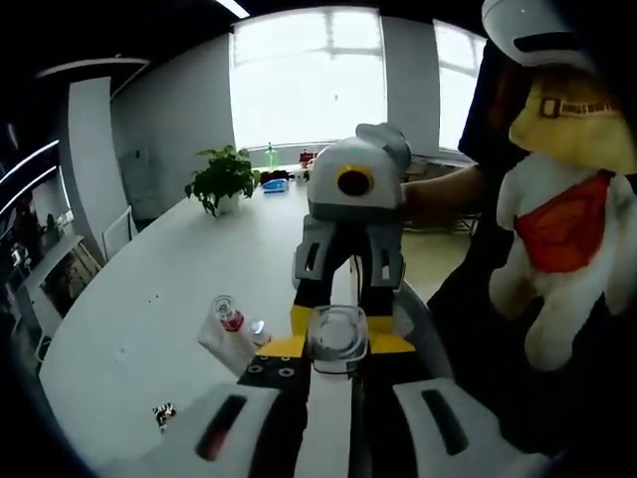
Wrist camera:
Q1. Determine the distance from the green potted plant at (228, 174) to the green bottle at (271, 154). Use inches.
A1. 38 inches

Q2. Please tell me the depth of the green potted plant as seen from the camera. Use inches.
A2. 35 inches

